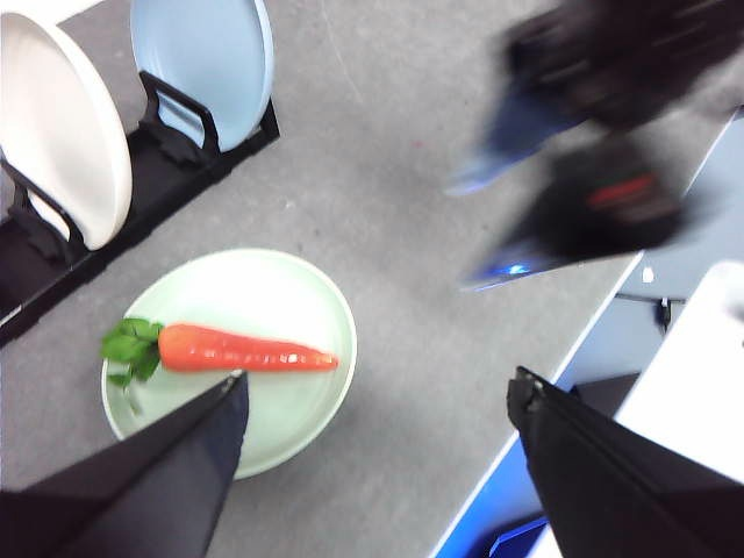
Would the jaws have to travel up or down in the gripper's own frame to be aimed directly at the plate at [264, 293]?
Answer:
You'd move down.
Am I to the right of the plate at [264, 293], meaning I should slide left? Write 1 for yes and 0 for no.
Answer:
1
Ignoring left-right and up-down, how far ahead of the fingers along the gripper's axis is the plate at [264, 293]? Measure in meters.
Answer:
0.334 meters in the pointing direction.
